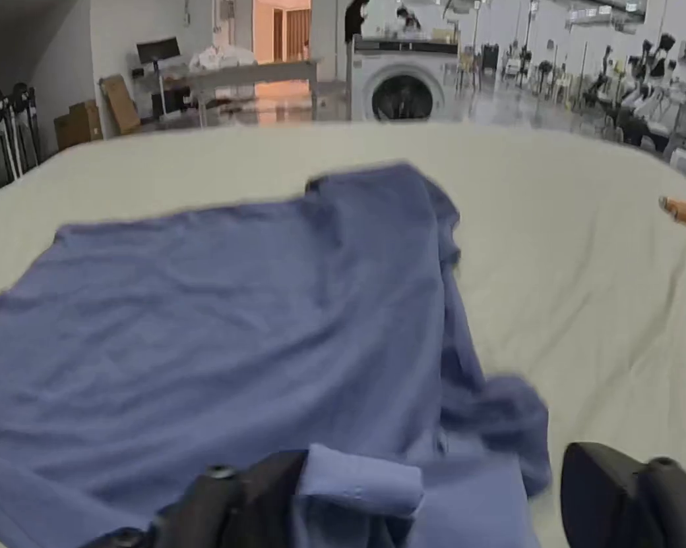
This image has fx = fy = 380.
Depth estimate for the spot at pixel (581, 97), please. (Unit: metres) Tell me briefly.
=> The camera is 6.42 metres from the spot at pixel (581, 97).
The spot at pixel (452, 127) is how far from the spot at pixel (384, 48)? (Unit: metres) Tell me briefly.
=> Best guess: 1.26 metres.
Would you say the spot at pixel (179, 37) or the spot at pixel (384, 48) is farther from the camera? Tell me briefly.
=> It would be the spot at pixel (179, 37).
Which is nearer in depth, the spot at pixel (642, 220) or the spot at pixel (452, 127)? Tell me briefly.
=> The nearer one is the spot at pixel (642, 220).
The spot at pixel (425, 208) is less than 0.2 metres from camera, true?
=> no
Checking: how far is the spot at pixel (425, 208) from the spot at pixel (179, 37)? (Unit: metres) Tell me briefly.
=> About 7.40 metres, straight-line.
